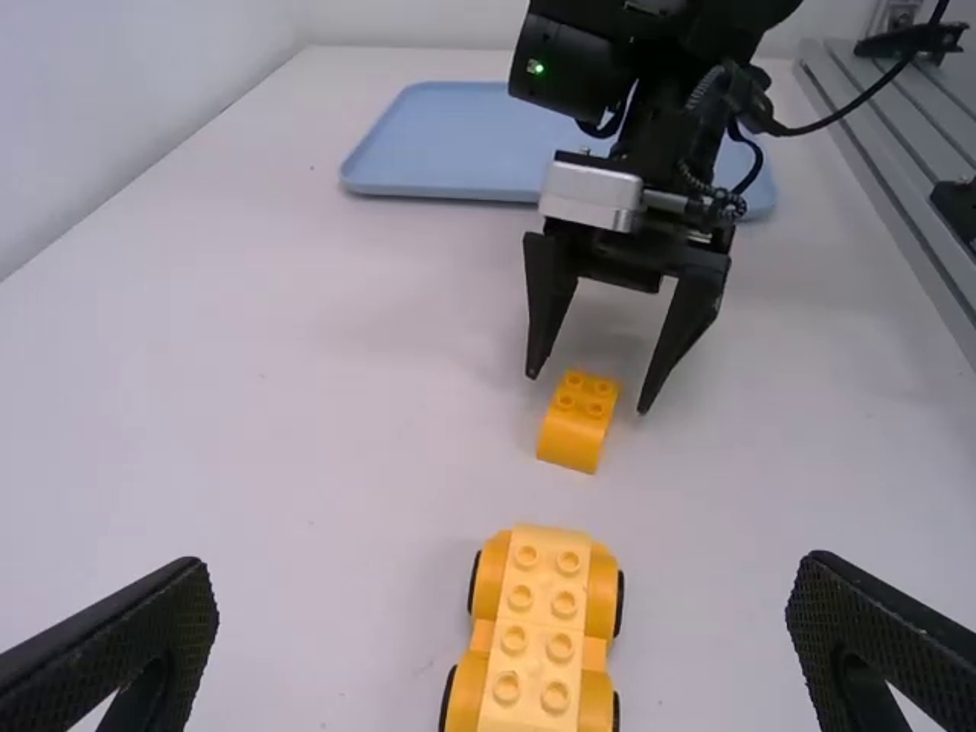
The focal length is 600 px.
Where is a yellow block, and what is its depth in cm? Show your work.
Location: (581, 410)
Endpoints: (564, 465), (590, 377)
Apparent size = √((590 - 564)² + (465 - 377)²) = 92 px
Physical size ≈ 4.9 cm
Distance from the camera = focal length × physical size / apparent size = 600 × 4.9 / 92 = 32.0 cm
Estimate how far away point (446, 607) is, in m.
0.255
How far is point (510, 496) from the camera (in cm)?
29.6
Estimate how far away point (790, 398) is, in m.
0.341
